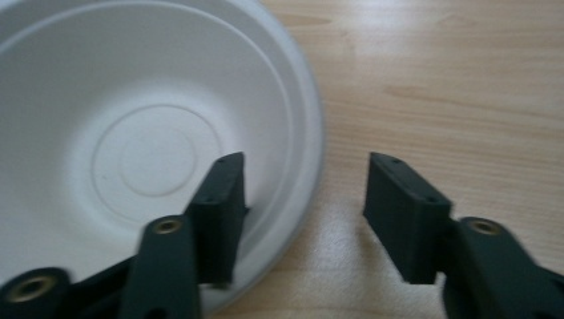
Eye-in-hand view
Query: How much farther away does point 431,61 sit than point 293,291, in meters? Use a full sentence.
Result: The extra depth of point 431,61 over point 293,291 is 0.047 meters.
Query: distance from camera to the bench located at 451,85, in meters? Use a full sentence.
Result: The camera depth at the bench located at 451,85 is 0.148 meters.
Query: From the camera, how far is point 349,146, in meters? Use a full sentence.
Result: The range from the camera to point 349,146 is 0.137 meters.
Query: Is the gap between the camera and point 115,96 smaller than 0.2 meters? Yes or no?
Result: Yes.
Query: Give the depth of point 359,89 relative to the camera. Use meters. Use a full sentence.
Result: Relative to the camera, point 359,89 sits at a depth of 0.153 meters.
